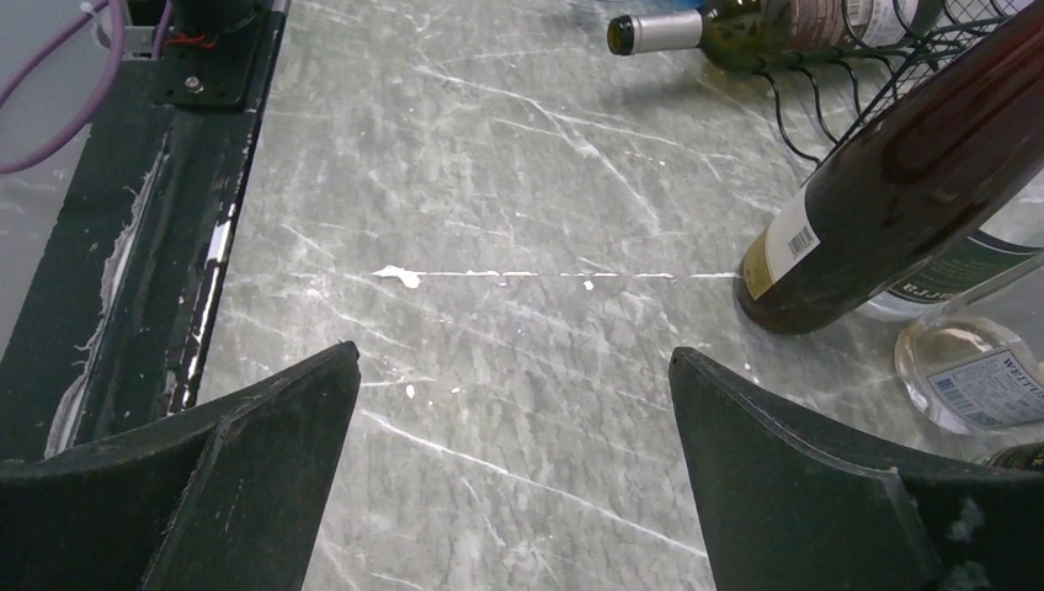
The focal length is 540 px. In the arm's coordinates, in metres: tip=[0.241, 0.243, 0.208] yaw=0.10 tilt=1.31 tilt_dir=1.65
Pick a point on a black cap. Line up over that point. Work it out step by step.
Black cap: pixel (621, 25)
Going straight down, the gripper lands at: (501, 459)
Error right in the picture ≈ 0.080 m
Error up in the picture ≈ 0.308 m
Picture right, in the arm's axes = (cos(yaw), sin(yaw)) = (cos(0.10), sin(0.10)) = (0.995, 0.100)
Picture up, in the arm's axes = (-sin(yaw), cos(yaw)) = (-0.100, 0.995)
Move = error right × picture right + error up × picture up = 0.080 × (0.995, 0.100) + 0.308 × (-0.100, 0.995) = (0.049, 0.314) m
Goal = tip + move = (0.241, 0.243) + (0.049, 0.314) = (0.290, 0.557) m
Distance to move = √(0.049² + 0.314²) = 0.318 m
Lined up to begin with (within 0.02 m)? 0.318 ≥ 0.02, so no
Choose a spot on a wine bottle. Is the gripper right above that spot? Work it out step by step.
Wine bottle: pixel (755, 36)
Going straight down, the gripper lands at: (501, 459)
Error right in the picture ≈ 0.189 m
Error up in the picture ≈ 0.313 m
Picture right, in the arm's axes = (cos(yaw), sin(yaw)) = (cos(0.10), sin(0.10)) = (0.995, 0.100)
Picture up, in the arm's axes = (-sin(yaw), cos(yaw)) = (-0.100, 0.995)
Move = error right × picture right + error up × picture up = 0.189 × (0.995, 0.100) + 0.313 × (-0.100, 0.995) = (0.157, 0.330) m
Goal = tip + move = (0.241, 0.243) + (0.157, 0.330) = (0.398, 0.573) m
Distance to move = √(0.157² + 0.330²) = 0.365 m
Lined up (within 0.02 m)? 0.365 ≥ 0.02, so no
